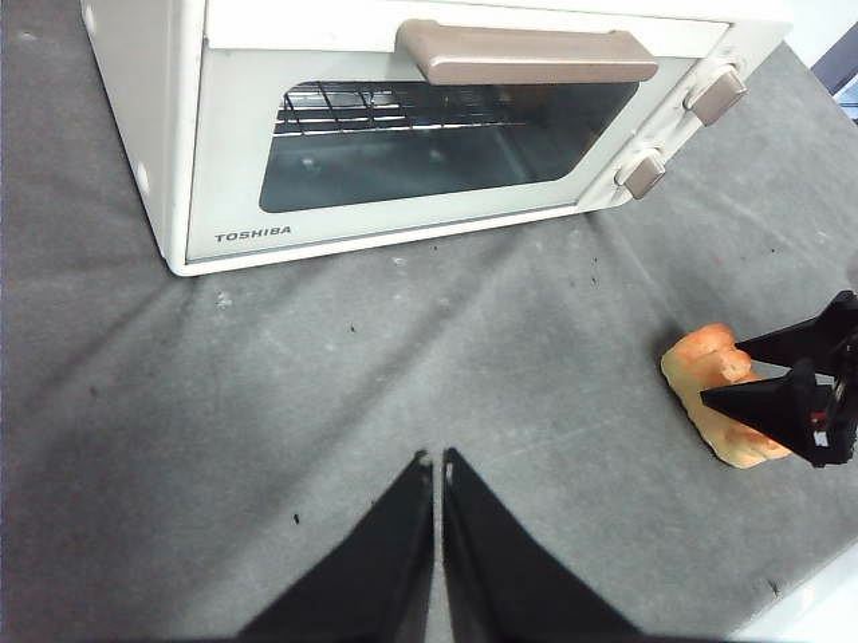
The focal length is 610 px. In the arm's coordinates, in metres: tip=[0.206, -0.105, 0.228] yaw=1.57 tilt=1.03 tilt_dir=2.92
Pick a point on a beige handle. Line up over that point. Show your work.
Beige handle: pixel (451, 54)
Spot straight below the gripper: (295, 625)
Error right in the picture ≈ 0.008 m
Error up in the picture ≈ 0.169 m
Picture right, in the arm's axes = (cos(yaw), sin(yaw)) = (cos(1.57), sin(1.57)) = (0.001, 1.000)
Picture up, in the arm's axes = (-sin(yaw), cos(yaw)) = (-1.000, 0.001)
Move = error right * picture right + error up * picture up = 0.008 * (0.001, 1.000) + 0.169 * (-1.000, 0.001) = (-0.169, 0.008) m
New position = tip + move = (0.206, -0.105) + (-0.169, 0.008) = (0.037, -0.097) m
Distance to move = sqrt((-0.169)^2 + 0.008^2) = 0.169 m
Lined up to begin with (within 0.02 m)? 0.169 >= 0.02, so no
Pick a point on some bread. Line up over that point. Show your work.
Bread: pixel (704, 361)
Spot straight below the gripper: (295, 625)
Error right in the picture ≈ 0.262 m
Error up in the picture ≈ 0.180 m
Picture right, in the arm's axes = (cos(yaw), sin(yaw)) = (cos(1.57), sin(1.57)) = (0.001, 1.000)
Picture up, in the arm's axes = (-sin(yaw), cos(yaw)) = (-1.000, 0.001)
Move = error right * picture right + error up * picture up = 0.262 * (0.001, 1.000) + 0.180 * (-1.000, 0.001) = (-0.180, 0.262) m
New position = tip + move = (0.206, -0.105) + (-0.180, 0.262) = (0.026, 0.157) m
Distance to move = sqrt((-0.180)^2 + 0.262^2) = 0.318 m
Lined up to begin with (within 0.02 m)? 0.318 >= 0.02, so no
